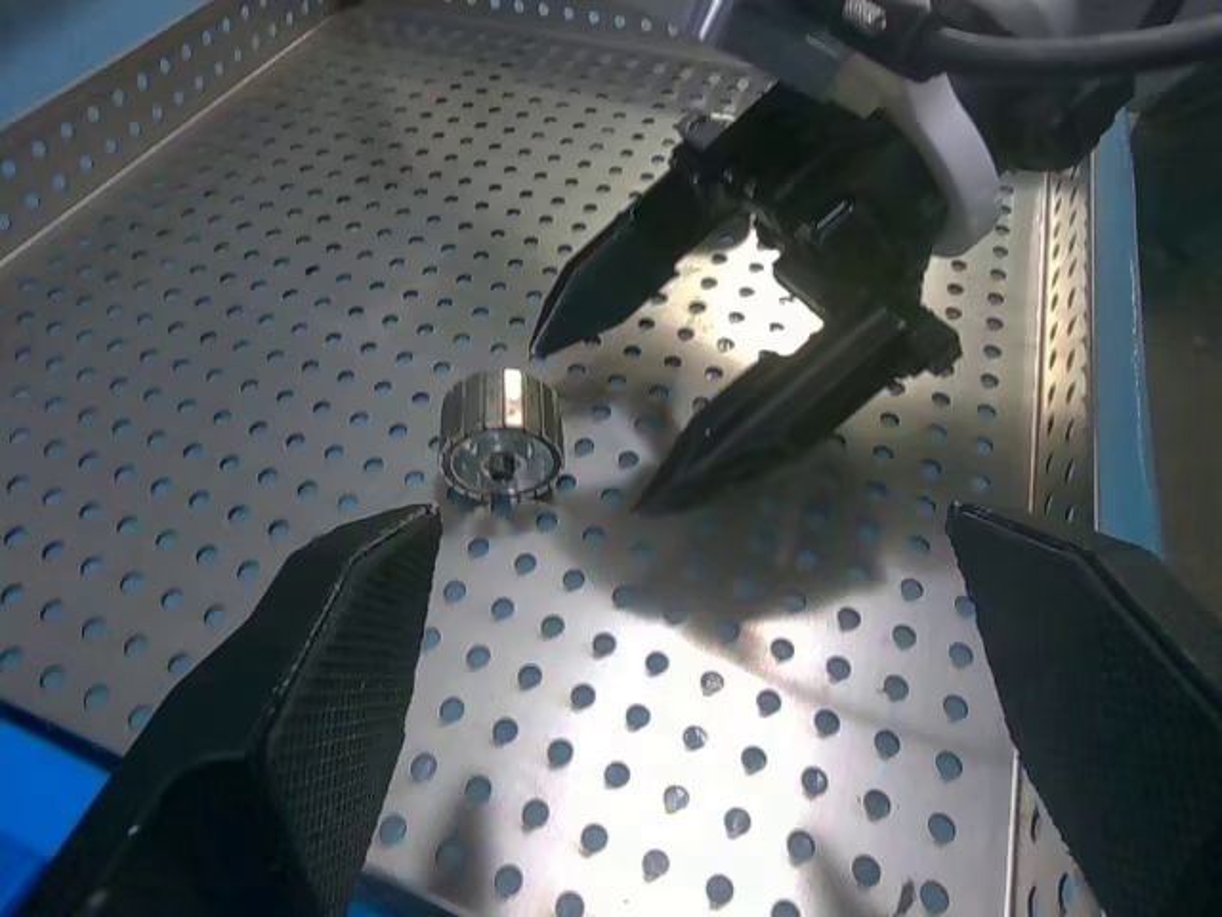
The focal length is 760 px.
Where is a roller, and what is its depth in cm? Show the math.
Pixel: (501, 438)
Edge pixels: (501, 367), (501, 505)
Size in the image = 505 − 367 = 138 px
Physical size ≈ 4.0 cm
Depth = focal length × physical size / size in the image = 760 × 4.0 / 138 = 22.0 cm
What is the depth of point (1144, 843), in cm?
6.6
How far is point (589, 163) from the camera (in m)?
0.324
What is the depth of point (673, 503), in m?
0.201
